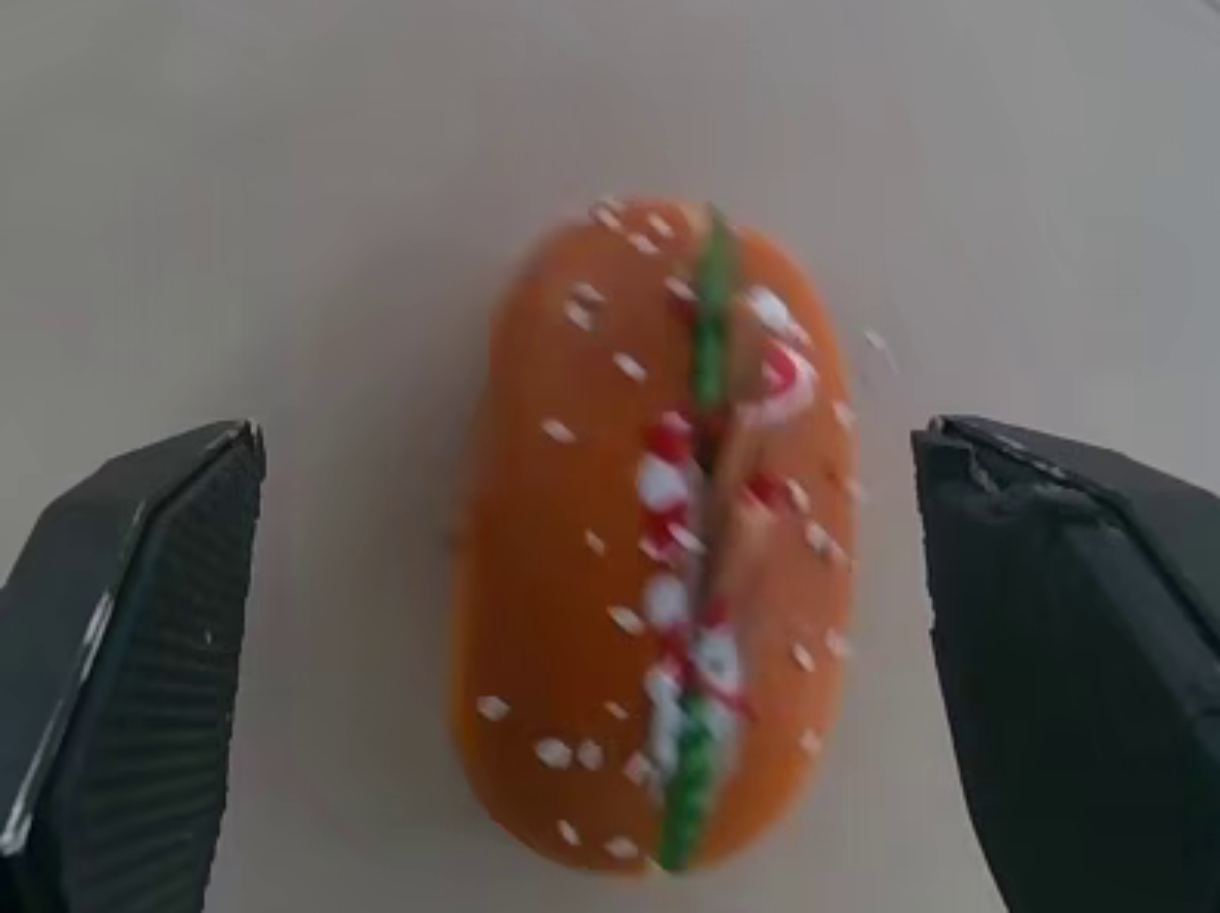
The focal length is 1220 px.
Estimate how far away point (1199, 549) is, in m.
0.069
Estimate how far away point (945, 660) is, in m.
0.094
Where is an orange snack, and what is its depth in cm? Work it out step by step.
Pixel: (636, 574)
Edge pixels: (634, 869), (680, 205)
Span in pixels = sqrt((680 - 634)^2 + (869 - 205)^2) = 666 px
Real span: about 7.7 cm
Distance = focal length * real span / span in pixels = 1220 * 7.7 / 666 = 14.1 cm
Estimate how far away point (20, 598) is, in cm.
7.0
